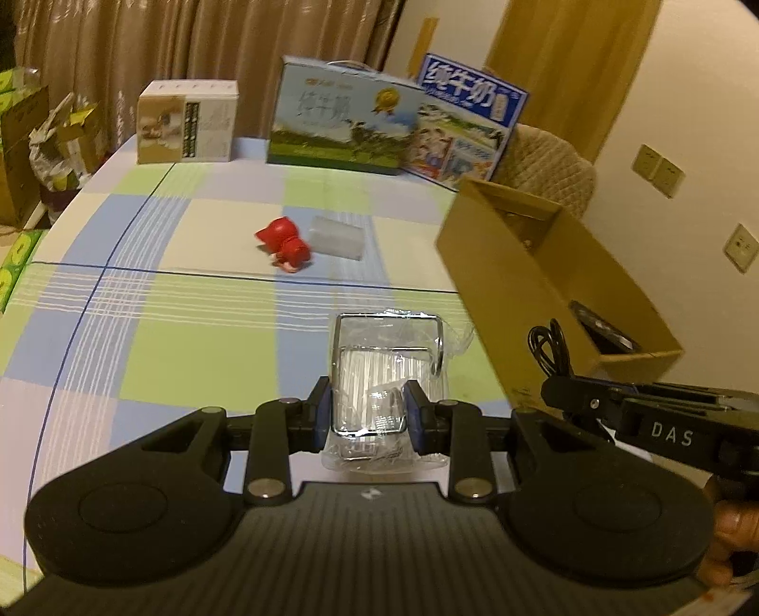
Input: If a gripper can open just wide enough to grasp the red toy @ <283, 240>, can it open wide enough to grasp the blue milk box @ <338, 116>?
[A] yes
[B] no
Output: [B] no
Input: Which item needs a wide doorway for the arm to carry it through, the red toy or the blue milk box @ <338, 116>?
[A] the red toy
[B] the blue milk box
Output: [B] the blue milk box
